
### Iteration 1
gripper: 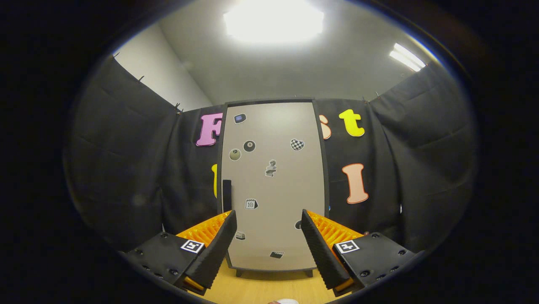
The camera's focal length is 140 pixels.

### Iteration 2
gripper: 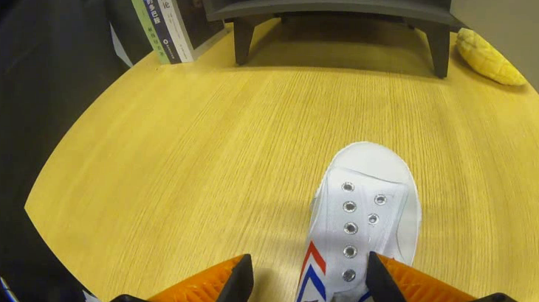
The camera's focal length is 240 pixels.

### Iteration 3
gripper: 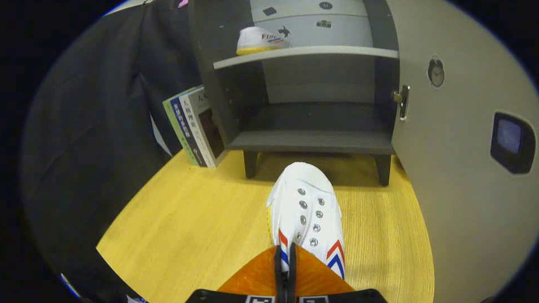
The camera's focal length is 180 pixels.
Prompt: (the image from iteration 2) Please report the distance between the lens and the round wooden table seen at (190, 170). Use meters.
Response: Looking through the camera, the round wooden table seen at (190, 170) is about 0.252 m away.

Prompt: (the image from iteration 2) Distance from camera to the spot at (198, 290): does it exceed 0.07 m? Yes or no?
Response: Yes.

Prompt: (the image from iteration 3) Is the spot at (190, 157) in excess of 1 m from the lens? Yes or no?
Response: No.

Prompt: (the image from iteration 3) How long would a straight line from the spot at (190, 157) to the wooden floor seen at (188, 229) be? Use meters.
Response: The 3D distance between the spot at (190, 157) and the wooden floor seen at (188, 229) comes to 0.268 m.

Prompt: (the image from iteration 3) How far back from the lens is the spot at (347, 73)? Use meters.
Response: From the lens, the spot at (347, 73) is about 0.456 m away.

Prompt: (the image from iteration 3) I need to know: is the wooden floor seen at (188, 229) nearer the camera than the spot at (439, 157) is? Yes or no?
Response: No.

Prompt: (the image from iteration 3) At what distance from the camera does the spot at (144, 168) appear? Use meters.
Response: The z-distance from the camera to the spot at (144, 168) is 0.787 m.

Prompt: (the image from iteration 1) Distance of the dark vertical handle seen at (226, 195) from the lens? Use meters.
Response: The depth of the dark vertical handle seen at (226, 195) is 0.419 m.

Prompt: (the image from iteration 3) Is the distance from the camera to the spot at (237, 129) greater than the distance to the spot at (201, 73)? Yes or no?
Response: Yes.

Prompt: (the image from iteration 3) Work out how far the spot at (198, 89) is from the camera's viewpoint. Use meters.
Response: Measured from the camera, the spot at (198, 89) is 0.446 m away.

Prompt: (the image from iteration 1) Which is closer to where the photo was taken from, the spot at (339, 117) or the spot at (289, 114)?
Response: In the comparison between the spot at (339, 117) and the spot at (289, 114), the closer to the camera is the spot at (289, 114).

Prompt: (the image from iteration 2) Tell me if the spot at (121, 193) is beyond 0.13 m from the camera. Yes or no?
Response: Yes.

